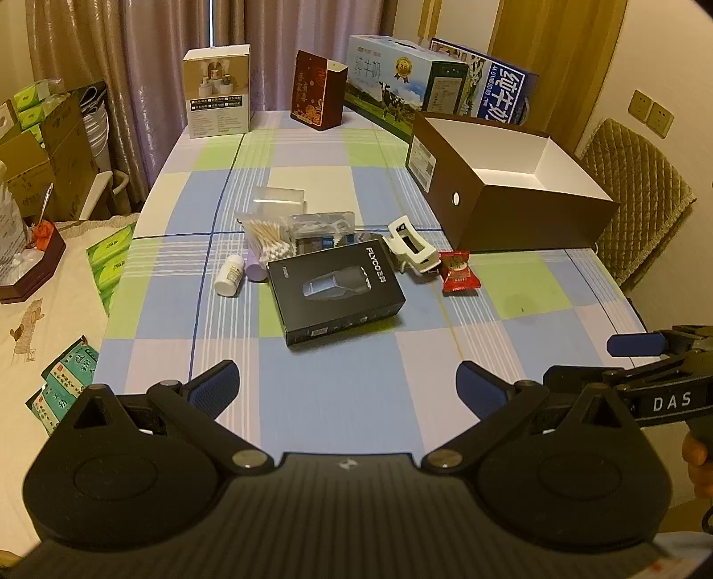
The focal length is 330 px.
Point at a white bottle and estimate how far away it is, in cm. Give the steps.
Position in the image: (231, 275)
Edges: (220, 295), (240, 255)
Size in the image = √((240 - 220)² + (295 - 255)²) = 45 px
Actual size ≈ 5.3 cm
Distance from the camera = focal length × actual size / size in the image = 330 × 5.3 / 45 = 38.9 cm
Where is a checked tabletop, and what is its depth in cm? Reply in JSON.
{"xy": [339, 379], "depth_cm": 32.3}
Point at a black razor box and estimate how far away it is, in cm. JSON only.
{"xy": [337, 290], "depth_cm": 32.8}
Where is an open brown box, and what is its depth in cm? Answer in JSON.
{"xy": [513, 196], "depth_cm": 39.6}
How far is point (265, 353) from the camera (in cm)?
33.2
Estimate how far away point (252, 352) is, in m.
0.330
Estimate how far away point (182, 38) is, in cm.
102.1
